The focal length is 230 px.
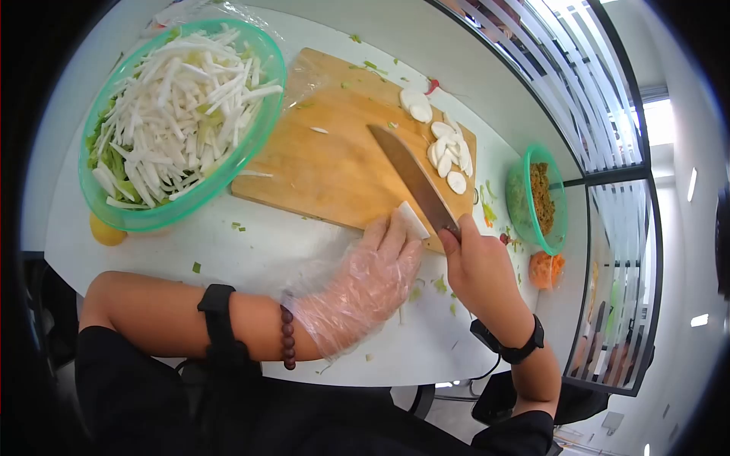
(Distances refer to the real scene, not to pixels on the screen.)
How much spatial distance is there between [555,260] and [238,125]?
574 mm

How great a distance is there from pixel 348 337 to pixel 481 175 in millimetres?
352

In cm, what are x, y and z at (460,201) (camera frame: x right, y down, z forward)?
(11.9, -5.8, 32.2)

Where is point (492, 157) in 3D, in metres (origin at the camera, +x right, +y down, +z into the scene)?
(0.228, -0.168, 0.405)

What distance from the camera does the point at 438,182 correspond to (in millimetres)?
302

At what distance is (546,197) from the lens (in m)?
0.432

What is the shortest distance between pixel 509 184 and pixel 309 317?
16.27 inches

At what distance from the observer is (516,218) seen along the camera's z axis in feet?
1.278

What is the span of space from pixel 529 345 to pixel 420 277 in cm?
17.5

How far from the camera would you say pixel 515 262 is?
42.0 cm

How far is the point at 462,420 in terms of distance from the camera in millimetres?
1383

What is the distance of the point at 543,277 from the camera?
16.15 inches

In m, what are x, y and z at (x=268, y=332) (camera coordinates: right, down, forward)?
(-0.083, 0.069, 0.155)

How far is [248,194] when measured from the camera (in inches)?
7.84

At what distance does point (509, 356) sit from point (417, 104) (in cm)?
36.2

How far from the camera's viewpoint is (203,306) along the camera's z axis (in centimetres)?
13.1

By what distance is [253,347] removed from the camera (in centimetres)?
14.8

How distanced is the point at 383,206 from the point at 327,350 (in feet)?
0.541
